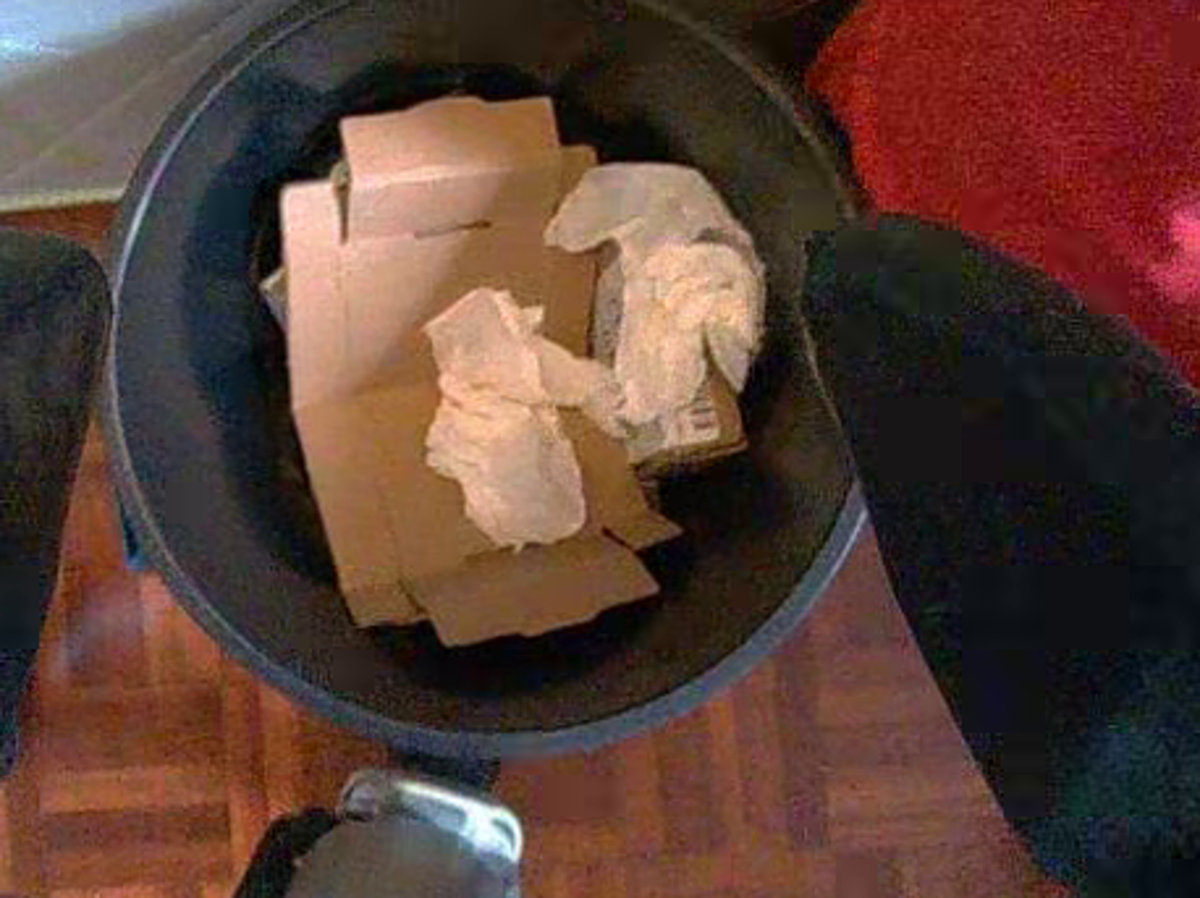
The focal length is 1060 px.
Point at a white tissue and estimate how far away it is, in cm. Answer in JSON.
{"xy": [695, 278], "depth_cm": 47.3}
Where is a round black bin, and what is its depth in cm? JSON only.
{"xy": [648, 87], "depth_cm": 45.0}
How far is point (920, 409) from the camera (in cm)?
8.2
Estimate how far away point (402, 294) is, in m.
0.514
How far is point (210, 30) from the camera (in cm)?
44.4
